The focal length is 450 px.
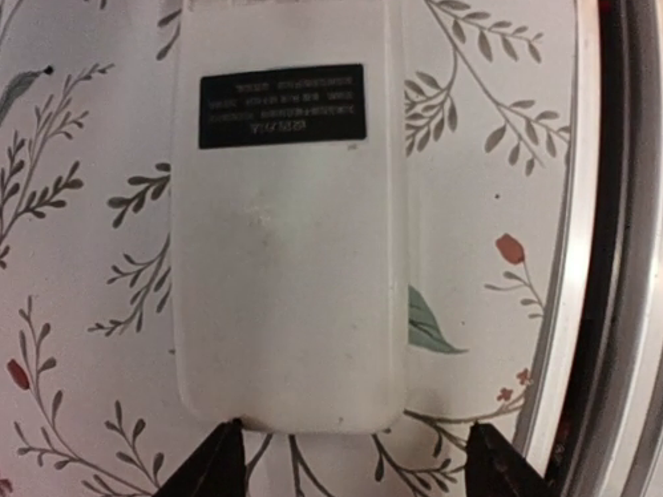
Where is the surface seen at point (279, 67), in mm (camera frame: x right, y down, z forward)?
(-12, -39, 93)

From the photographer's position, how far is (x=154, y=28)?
114 mm

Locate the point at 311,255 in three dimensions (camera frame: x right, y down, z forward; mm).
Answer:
(-4, 2, 94)

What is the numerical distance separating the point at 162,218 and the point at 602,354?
0.127 metres

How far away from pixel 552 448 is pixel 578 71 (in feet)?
0.353

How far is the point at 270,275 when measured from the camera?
95 mm

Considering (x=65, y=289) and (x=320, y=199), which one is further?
(x=65, y=289)

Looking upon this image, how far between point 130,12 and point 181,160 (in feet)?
0.197

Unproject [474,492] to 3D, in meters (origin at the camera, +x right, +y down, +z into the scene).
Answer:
(0.030, 0.054, 0.086)

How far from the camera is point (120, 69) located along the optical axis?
0.378ft

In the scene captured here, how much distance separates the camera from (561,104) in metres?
0.105

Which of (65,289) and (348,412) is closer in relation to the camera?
(348,412)

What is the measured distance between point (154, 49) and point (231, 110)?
4.3 centimetres

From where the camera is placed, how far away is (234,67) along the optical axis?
94mm

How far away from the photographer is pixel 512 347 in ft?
0.357

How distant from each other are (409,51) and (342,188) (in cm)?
4.4

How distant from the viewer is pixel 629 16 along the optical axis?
0.346 ft

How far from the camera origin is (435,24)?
10.7 cm

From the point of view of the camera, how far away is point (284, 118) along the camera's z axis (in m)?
0.093

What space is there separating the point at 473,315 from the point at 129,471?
11.2cm

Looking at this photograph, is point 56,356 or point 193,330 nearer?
point 193,330
